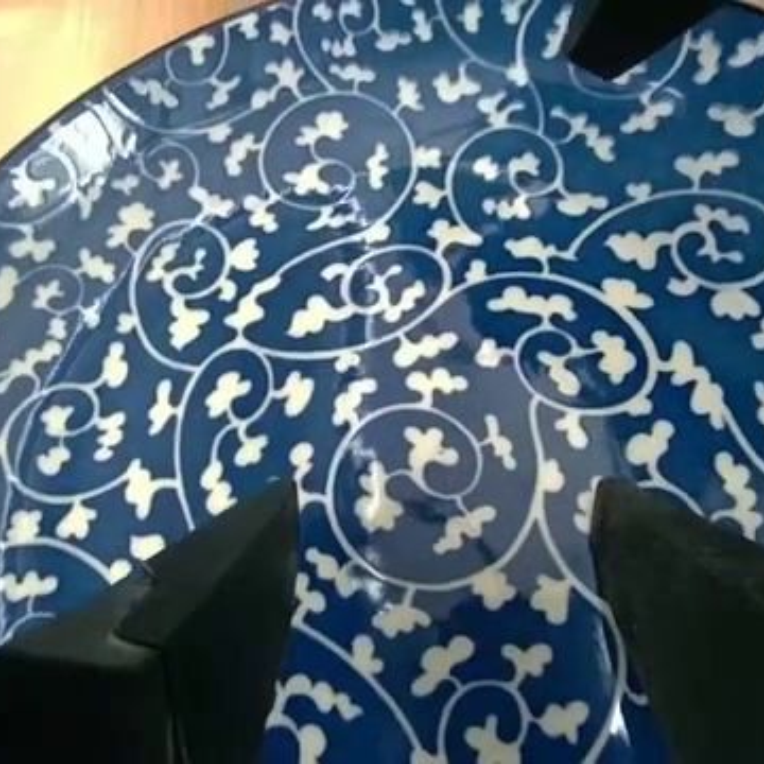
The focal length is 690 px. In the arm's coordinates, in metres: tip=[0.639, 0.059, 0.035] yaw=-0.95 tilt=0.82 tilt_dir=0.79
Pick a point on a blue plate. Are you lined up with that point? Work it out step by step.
Blue plate: pixel (510, 363)
Where the gripper would land if lowered vertically: (451, 508)
Gap right in the picture ≈ 0.011 m
Gap up in the picture ≈ 0.024 m
Picture right, in the arm's axes = (cos(yaw), sin(yaw)) = (cos(-0.95), sin(-0.95)) = (0.582, -0.813)
Picture up, in the arm's axes = (-sin(yaw), cos(yaw)) = (0.813, 0.582)
Move = gap right × picture right + gap up × picture up = 0.011 × (0.582, -0.813) + 0.024 × (0.813, 0.582) = (0.026, 0.005) m
New position = tip + move = (0.639, 0.059) + (0.026, 0.005) = (0.665, 0.064) m
Length of the move = √(0.026² + 0.005²) = 0.026 m
Lined up (within 0.02 m)? 0.026 ≥ 0.02, so no
